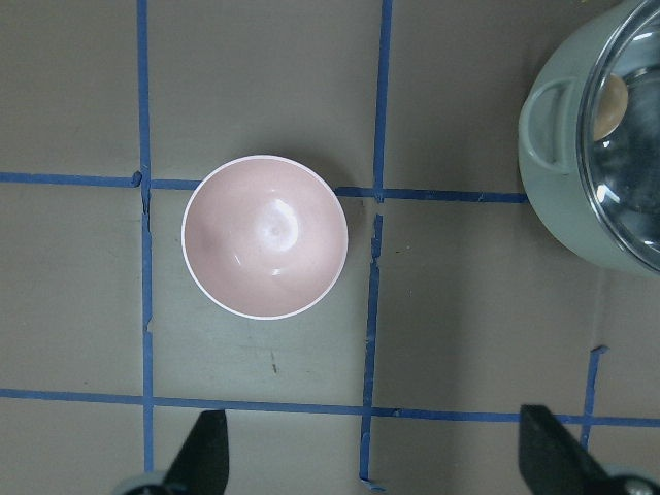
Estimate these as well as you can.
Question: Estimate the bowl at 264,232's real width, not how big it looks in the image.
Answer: 152 millimetres

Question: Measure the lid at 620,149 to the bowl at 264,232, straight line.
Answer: 351 millimetres

